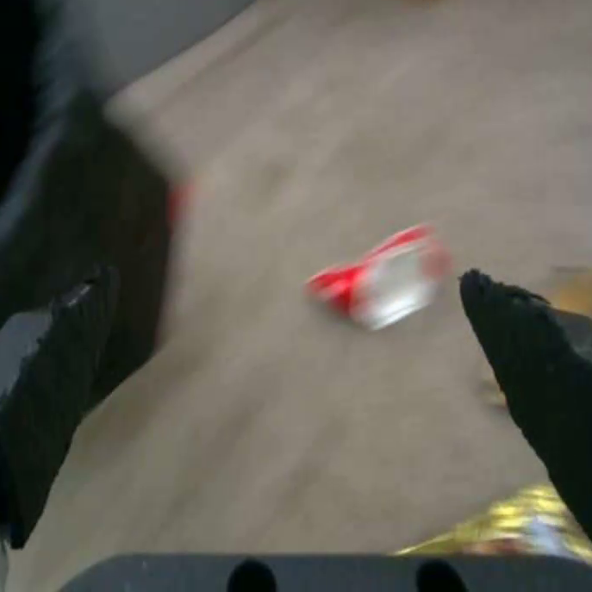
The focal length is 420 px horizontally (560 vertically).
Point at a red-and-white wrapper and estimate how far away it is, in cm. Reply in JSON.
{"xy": [382, 277], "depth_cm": 52.8}
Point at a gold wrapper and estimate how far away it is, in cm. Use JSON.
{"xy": [507, 523], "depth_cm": 38.7}
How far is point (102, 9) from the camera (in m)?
0.815
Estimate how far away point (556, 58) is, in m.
0.803
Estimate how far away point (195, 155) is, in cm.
74.9
